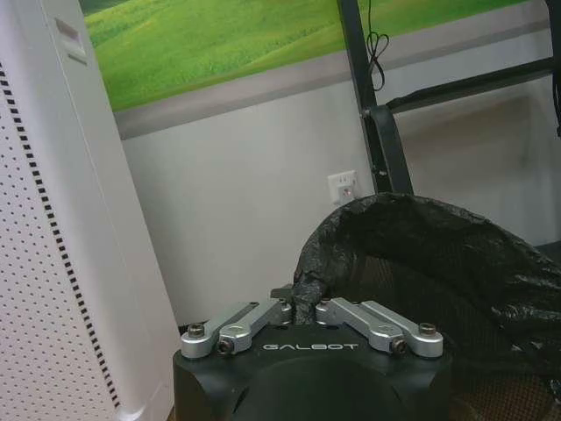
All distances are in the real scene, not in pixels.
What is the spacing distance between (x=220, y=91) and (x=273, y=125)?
0.613 ft

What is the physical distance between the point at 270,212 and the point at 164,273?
1.317 feet

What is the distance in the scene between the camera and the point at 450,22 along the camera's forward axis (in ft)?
3.16

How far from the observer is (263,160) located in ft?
3.45

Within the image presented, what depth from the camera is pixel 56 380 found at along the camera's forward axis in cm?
60.0

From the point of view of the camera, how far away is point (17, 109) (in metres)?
0.53

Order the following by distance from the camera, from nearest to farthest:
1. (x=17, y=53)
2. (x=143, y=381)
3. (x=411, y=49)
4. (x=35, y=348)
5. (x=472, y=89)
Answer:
(x=17, y=53)
(x=35, y=348)
(x=143, y=381)
(x=472, y=89)
(x=411, y=49)

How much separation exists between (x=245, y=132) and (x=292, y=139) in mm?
141

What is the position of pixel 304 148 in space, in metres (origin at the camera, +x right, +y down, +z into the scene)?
(0.071, -0.204, 1.040)

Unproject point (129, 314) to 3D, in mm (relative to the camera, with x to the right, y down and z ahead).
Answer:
(-294, 190, 669)

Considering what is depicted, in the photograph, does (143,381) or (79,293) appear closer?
(79,293)

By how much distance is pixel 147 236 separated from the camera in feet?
2.73

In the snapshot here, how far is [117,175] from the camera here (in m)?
0.75

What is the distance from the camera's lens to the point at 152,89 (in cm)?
102.5

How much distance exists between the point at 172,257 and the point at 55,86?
0.63 m

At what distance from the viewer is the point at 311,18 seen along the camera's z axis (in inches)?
38.39

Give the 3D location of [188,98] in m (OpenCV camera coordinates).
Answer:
(-0.274, -0.351, 1.026)

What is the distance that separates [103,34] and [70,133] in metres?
0.56

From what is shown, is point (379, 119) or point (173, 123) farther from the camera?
point (173, 123)

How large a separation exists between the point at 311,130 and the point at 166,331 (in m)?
0.68

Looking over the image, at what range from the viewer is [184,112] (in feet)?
3.39

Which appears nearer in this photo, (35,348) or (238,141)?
(35,348)

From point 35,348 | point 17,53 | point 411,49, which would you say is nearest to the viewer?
point 17,53
